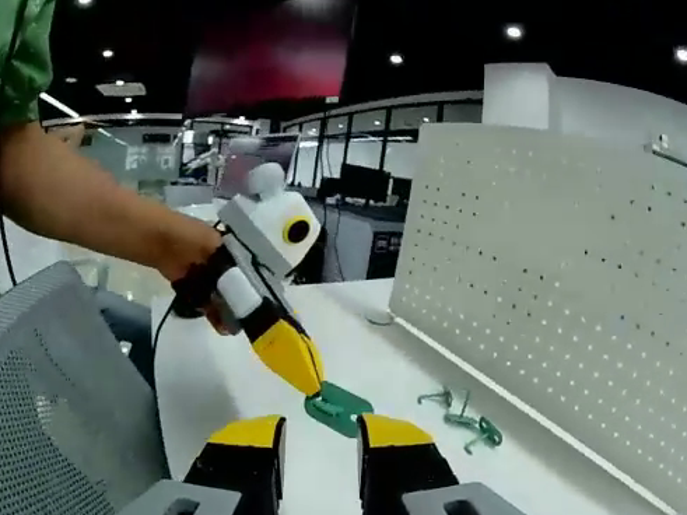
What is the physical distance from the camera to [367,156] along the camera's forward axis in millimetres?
4642

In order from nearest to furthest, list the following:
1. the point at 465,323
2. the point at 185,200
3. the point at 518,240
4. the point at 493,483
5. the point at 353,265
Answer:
1. the point at 493,483
2. the point at 518,240
3. the point at 465,323
4. the point at 353,265
5. the point at 185,200

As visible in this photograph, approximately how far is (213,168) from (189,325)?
4216 mm

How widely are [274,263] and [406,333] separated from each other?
33.6 centimetres

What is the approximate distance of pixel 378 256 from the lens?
2.40 m

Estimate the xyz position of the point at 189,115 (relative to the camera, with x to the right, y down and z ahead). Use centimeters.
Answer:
(-49.6, -48.4, 80.4)

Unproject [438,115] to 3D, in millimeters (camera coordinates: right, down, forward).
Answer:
(1368, -2022, 3705)

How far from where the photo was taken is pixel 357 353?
427 mm

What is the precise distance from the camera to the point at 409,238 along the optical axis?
52.9 cm

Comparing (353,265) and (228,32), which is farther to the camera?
(353,265)

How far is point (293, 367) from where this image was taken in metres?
0.16

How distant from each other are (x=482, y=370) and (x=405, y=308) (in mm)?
191

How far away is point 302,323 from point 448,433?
0.975 feet

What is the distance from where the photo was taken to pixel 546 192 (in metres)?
0.31

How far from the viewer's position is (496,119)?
2.35 meters

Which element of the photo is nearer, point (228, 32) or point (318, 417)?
point (318, 417)

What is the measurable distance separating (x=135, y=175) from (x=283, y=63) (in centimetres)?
531.3

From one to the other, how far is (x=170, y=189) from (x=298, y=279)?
2375mm

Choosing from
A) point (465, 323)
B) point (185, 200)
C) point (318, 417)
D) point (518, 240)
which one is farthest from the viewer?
point (185, 200)

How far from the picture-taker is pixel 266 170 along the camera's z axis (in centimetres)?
24.4

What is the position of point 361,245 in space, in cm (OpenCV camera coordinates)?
(14.7, -9.6, 238.6)

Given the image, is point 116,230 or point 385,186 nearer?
point 116,230

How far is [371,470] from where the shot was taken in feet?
0.21
